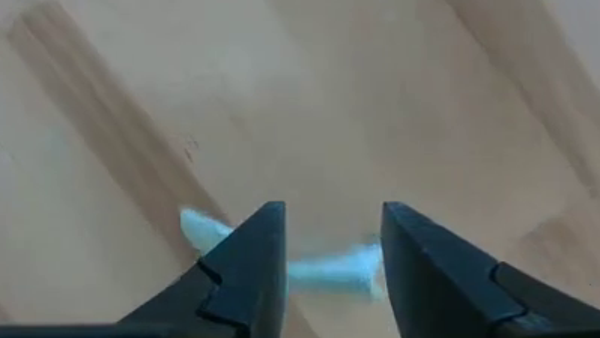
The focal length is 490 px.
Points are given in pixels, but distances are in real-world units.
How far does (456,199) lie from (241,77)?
0.217 feet

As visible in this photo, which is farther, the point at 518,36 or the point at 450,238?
the point at 518,36

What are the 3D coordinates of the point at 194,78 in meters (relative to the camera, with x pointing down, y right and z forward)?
(-0.024, -0.028, 0.129)

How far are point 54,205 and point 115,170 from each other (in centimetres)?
2.1

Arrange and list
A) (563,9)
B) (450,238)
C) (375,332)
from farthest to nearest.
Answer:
(375,332), (563,9), (450,238)

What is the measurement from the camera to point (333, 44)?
0.12 m

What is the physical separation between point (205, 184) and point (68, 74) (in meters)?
0.05

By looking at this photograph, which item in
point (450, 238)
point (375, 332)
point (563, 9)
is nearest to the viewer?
point (450, 238)

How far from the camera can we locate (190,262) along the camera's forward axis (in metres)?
0.14

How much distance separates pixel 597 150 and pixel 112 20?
0.13 m

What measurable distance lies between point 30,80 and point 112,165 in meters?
0.03

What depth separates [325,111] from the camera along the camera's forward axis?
129 millimetres

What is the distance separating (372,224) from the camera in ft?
0.45

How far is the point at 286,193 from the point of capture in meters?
0.14

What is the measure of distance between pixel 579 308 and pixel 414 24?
0.08 meters

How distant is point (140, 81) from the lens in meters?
0.13

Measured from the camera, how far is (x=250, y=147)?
0.13 metres

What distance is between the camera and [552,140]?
12.8 centimetres

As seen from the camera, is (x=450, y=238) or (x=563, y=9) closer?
(x=450, y=238)

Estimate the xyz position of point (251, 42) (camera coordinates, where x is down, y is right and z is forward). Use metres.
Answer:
(-0.033, -0.013, 0.126)

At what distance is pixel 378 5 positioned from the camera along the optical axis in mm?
122

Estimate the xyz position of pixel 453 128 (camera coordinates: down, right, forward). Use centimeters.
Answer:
(-1.1, 4.0, 12.9)

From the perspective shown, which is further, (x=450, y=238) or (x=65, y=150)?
(x=65, y=150)
